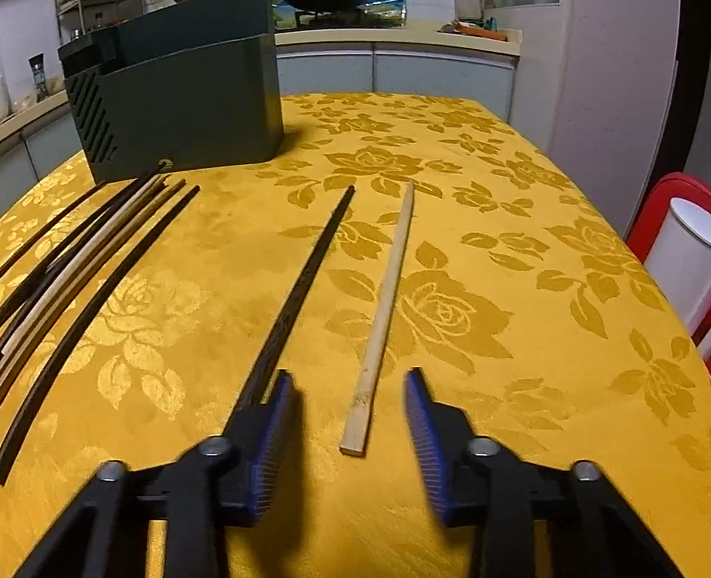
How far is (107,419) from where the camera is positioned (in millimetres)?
112

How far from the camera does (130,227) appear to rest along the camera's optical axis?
0.692 feet

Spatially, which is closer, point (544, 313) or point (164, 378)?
point (164, 378)

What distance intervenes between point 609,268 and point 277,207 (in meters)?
0.22

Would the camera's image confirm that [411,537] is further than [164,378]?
No

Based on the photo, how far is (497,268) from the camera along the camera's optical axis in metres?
0.18

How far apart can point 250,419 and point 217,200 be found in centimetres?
19.3

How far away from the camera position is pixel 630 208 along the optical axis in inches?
26.78

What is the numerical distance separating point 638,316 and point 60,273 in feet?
1.17

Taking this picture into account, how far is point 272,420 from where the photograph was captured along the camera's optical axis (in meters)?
0.09

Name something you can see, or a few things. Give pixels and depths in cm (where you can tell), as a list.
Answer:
- white kettle (698, 268)
- holder (179, 89): 23.5 cm
- black chopstick (304, 279): 17.2 cm
- pale bamboo chopstick (384, 313): 15.3 cm

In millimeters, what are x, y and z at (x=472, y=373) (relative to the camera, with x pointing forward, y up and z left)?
(132, -33, -46)

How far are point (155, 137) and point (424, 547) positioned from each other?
1.134 feet

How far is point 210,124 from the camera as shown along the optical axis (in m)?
0.26

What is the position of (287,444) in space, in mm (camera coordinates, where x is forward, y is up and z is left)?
(111, -52, 23)

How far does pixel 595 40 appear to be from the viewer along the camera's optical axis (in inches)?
17.65

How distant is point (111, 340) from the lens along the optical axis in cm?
14.2

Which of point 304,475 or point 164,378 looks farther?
point 164,378
